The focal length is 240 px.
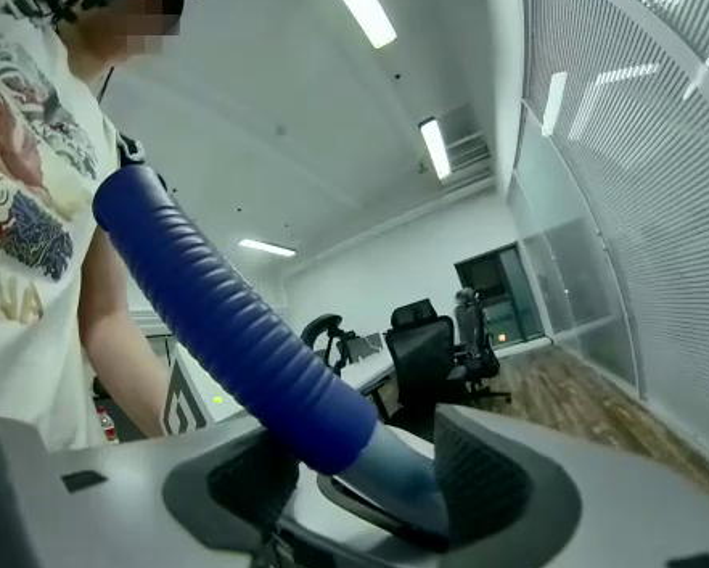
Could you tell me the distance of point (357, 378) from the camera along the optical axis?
176.4 centimetres

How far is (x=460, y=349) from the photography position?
2981 mm

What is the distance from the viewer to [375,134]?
10.455ft

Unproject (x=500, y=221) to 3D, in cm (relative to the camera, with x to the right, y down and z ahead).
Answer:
(259.9, -113.7, 387.0)

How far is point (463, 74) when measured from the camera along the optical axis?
2.405 m

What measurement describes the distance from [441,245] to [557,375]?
287.9cm

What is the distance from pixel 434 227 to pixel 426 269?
80.8cm

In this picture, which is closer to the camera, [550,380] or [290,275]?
[550,380]

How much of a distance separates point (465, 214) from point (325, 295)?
3.284 m

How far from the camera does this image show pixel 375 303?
481.6 centimetres

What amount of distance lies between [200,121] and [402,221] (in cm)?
355.0

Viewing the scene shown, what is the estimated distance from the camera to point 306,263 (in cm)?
544.0

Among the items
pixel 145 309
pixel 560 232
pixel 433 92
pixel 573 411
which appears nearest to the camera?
pixel 573 411

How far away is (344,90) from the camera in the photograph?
2.424m

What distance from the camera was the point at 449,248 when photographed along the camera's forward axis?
4.263 m

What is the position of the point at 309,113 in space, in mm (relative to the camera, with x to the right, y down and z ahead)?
(-555, -2063, 2594)

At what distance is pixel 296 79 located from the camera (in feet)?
7.029

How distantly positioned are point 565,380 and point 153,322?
5642 millimetres

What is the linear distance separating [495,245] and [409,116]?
2.585 metres

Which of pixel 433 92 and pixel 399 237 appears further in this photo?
pixel 399 237

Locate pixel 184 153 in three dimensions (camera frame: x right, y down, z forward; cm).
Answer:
(-208.0, -159.2, 244.2)

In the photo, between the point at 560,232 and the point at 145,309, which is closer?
the point at 560,232

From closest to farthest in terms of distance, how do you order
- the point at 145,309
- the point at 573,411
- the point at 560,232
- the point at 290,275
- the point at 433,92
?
the point at 573,411 → the point at 560,232 → the point at 433,92 → the point at 145,309 → the point at 290,275
